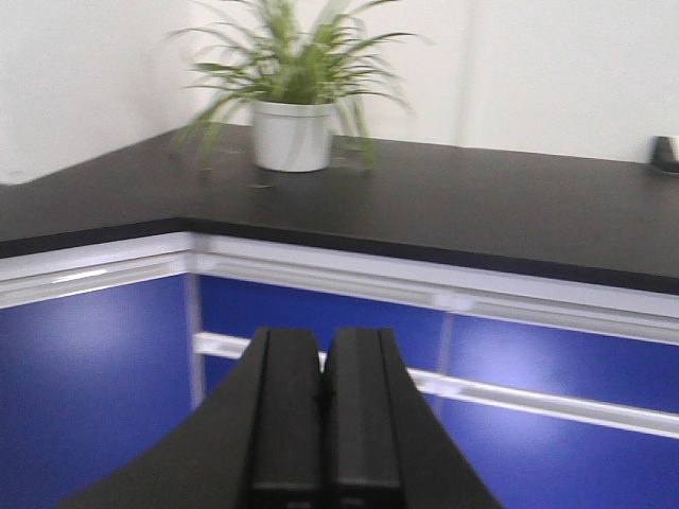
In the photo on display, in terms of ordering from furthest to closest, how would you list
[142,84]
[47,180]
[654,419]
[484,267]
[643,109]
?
[643,109] → [142,84] → [47,180] → [654,419] → [484,267]

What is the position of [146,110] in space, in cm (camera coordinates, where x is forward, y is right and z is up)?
(119.4, -40.9, 27.3)

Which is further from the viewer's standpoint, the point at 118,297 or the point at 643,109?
the point at 643,109

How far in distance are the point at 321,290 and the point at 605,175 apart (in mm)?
716

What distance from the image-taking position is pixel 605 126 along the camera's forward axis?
1275 mm

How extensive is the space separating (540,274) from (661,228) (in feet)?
0.904

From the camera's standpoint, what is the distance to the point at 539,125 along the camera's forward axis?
4.274 feet

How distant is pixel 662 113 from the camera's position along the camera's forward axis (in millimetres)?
1242

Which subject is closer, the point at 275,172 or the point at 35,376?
the point at 35,376

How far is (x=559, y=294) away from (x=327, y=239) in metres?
0.318

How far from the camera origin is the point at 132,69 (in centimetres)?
112.4

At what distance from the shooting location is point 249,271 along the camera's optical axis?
2.649 feet

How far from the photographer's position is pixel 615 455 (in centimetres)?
78.1

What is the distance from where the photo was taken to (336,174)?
1.016m

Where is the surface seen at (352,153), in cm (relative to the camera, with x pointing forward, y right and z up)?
(119.6, 5.9, 17.8)

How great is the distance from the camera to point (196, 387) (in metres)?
0.908

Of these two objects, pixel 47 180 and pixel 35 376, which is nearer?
pixel 35 376

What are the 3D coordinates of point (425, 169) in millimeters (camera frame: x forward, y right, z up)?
(1094, 206, 129)

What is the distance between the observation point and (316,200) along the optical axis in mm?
862

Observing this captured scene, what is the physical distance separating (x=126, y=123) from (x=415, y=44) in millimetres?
705

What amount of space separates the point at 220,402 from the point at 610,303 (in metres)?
0.720

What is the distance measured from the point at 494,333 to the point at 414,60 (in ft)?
2.602

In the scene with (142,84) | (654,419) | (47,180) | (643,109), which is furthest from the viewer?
(643,109)
